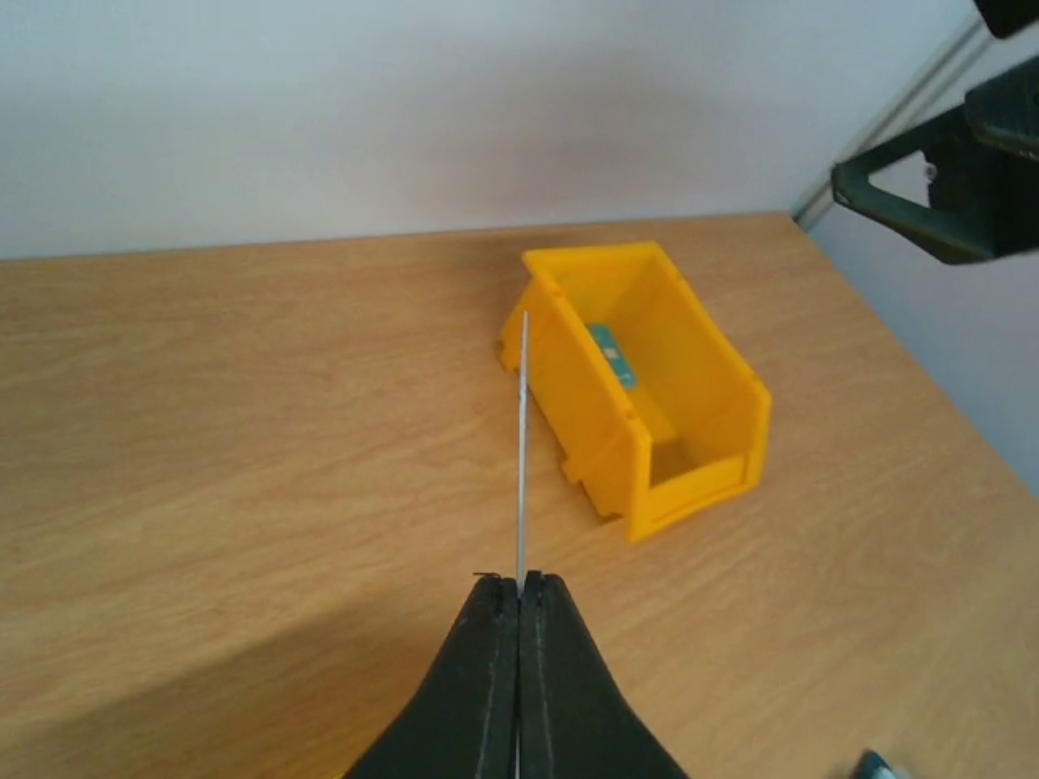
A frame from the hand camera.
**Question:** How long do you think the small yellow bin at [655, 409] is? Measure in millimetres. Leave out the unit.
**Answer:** 184

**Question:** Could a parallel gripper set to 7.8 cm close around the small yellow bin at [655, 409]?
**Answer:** nope

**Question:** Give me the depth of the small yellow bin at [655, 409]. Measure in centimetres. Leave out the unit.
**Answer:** 46.3

